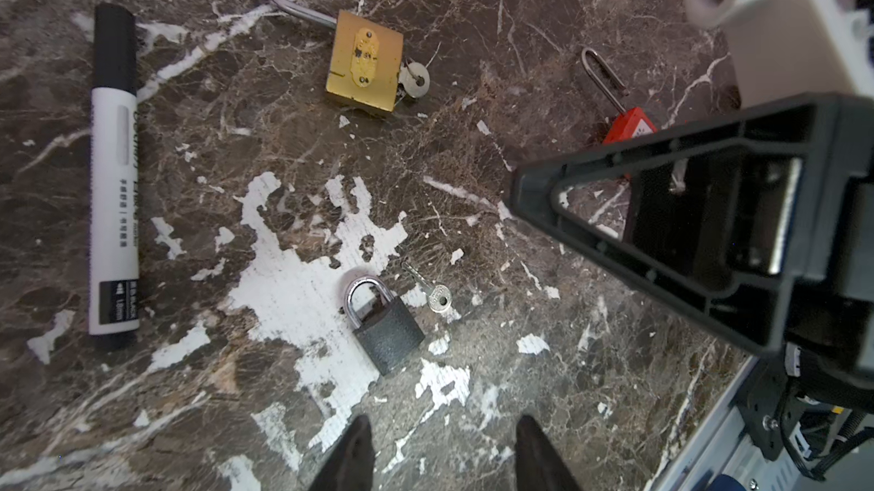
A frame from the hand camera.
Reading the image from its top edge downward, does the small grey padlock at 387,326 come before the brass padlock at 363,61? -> No.
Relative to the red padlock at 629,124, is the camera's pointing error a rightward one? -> No.
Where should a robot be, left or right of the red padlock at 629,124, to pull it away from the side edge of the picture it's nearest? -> Left.
